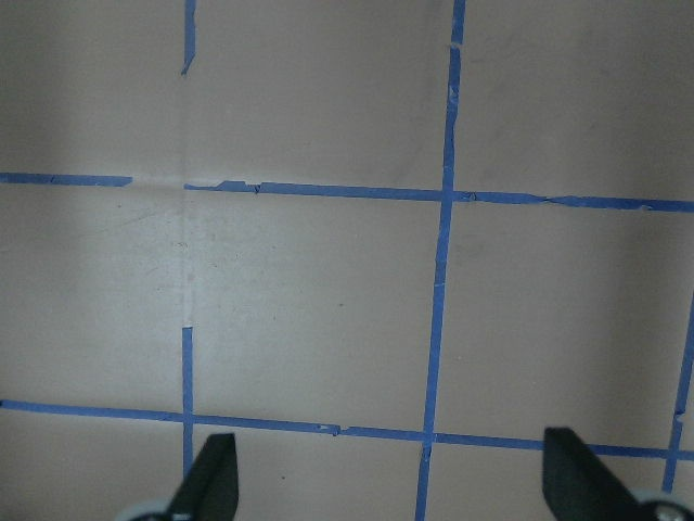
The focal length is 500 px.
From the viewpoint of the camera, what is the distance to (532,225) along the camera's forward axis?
18.41 inches

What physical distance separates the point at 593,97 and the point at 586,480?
416 millimetres

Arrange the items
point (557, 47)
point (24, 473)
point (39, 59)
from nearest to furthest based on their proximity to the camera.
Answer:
point (557, 47) < point (39, 59) < point (24, 473)

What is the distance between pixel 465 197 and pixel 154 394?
370mm

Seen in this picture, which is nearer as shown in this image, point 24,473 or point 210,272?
point 210,272

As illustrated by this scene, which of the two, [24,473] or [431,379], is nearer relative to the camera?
[431,379]

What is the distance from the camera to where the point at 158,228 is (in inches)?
19.44

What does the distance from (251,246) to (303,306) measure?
0.253 ft

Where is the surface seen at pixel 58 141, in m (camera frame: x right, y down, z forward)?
(-0.283, -0.116, 0.488)

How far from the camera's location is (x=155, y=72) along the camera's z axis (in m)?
0.472

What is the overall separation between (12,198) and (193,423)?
0.290 meters

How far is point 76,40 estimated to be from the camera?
473 mm

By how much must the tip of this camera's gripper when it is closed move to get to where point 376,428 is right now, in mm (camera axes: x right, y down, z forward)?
(16, 111, 348)

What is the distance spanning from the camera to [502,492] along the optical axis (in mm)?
509

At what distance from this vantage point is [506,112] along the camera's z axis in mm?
455

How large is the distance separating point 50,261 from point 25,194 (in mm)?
69

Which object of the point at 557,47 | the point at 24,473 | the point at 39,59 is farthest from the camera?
the point at 24,473

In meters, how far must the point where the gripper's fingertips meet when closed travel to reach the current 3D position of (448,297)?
0.335

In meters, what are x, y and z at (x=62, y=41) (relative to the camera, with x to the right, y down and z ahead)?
(-0.271, -0.207, 0.474)

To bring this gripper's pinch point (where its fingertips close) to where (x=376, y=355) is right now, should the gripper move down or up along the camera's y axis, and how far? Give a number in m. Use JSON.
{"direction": "down", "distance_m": 0.036}

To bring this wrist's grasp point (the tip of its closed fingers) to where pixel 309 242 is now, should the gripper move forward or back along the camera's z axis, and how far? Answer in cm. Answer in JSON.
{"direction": "forward", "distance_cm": 32.5}

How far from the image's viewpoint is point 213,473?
0.401ft

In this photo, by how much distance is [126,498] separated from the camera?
54.0cm

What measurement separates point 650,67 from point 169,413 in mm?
562

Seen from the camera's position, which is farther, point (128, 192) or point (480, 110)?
point (128, 192)

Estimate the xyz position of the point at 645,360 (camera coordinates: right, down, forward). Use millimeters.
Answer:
(282, 95, 479)

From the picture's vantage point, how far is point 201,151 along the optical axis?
0.480 metres
